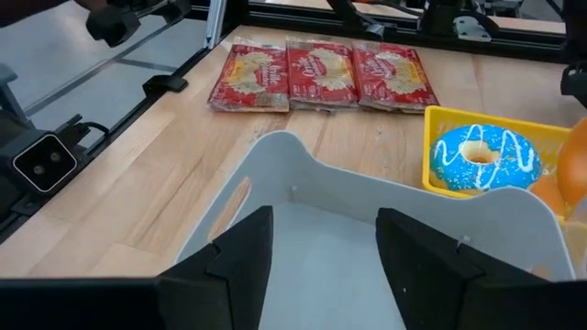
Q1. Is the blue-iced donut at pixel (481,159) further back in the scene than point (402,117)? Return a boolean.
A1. False

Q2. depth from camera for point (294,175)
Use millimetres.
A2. 250 millimetres.

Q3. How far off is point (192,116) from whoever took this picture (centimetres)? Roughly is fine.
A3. 37 centimetres.

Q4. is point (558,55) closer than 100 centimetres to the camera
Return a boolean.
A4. True

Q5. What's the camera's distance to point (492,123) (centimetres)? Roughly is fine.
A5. 27 centimetres.

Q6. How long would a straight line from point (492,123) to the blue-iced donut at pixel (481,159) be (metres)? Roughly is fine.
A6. 0.05 metres.

